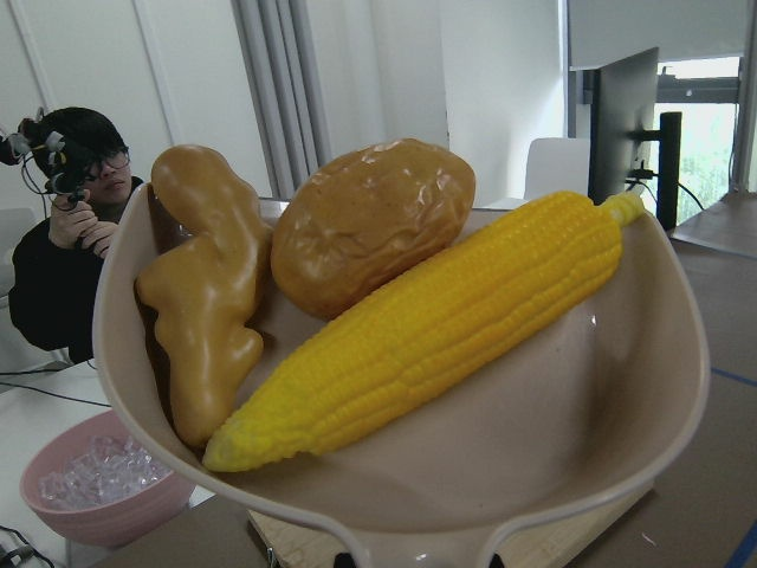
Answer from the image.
**Compare the potato near (382, 207) with the corn and say which is bigger.**
The corn

**Determine the physical width of the corn. Roughly is fine.**
4 centimeters

**How wide is the potato near (382, 207) where the fingers would close on it? Roughly is fine.**
5 centimeters

**distance from camera to the corn? Roughly is fine.**
17 centimeters

